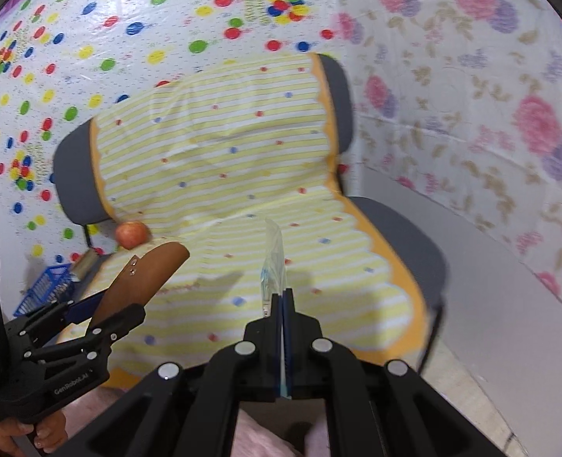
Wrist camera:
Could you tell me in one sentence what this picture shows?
A black gripper reaches toward a seat draped in a yellow-and-white striped cloth with a reddish fruit on it, in front of walls covered in colourful dots and flowers.
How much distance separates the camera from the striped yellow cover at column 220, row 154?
Roughly 48.6cm.
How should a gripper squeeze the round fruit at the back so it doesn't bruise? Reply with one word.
Gently
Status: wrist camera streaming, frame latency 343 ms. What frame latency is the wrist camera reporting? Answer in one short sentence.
The reported frame latency is 343 ms.
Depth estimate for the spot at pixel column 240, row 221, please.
Roughly 50.2cm.
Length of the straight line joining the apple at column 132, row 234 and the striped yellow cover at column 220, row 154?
Roughly 27.6cm.
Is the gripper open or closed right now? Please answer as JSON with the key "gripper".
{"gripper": "open"}
